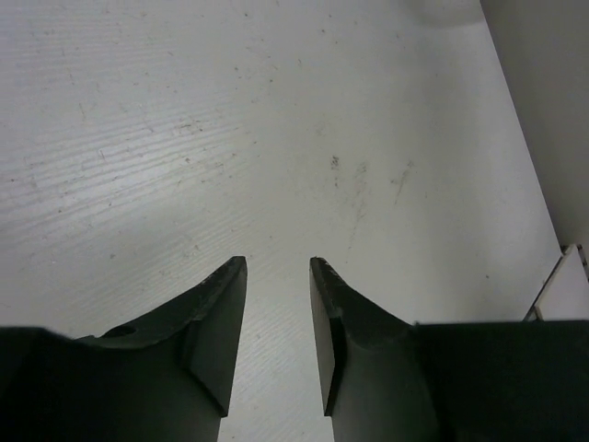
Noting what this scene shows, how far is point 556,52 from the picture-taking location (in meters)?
0.485

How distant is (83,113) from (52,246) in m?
0.067

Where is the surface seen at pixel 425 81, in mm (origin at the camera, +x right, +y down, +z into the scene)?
(143, -150, 369)

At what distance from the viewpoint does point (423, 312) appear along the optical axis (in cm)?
32.0

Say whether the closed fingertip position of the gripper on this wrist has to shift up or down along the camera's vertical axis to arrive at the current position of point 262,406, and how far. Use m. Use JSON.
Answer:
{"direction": "down", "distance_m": 0.093}

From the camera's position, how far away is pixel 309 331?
9.58 inches

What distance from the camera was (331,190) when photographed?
271mm

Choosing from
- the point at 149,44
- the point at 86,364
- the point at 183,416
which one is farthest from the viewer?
the point at 149,44

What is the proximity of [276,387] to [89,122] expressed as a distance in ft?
0.603

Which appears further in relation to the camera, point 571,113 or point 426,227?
point 571,113

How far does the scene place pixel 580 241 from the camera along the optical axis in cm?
55.6

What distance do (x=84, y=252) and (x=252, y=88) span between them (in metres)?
0.145

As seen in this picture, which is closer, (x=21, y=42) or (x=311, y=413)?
(x=21, y=42)

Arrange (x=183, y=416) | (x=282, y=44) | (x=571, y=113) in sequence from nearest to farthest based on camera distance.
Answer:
(x=183, y=416), (x=282, y=44), (x=571, y=113)

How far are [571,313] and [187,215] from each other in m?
0.572

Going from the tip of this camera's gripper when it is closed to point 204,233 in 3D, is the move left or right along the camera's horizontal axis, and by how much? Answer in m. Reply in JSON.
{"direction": "left", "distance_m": 0.043}

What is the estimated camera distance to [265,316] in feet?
0.736

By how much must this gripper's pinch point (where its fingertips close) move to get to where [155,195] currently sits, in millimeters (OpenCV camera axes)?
(-67, -33, 44)

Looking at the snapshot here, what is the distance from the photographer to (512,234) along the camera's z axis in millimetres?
444

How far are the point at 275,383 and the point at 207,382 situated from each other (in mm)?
161

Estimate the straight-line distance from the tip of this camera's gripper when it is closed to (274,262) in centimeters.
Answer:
8.4

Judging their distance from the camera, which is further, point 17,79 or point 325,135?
point 325,135

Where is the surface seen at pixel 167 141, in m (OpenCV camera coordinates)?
(-0.068, -0.048, 0.201)

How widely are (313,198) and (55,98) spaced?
16.3 centimetres

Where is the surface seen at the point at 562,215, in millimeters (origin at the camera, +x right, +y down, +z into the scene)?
(429, -16, 553)

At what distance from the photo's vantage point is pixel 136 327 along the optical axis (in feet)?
0.259

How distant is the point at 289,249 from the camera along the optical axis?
24.1cm
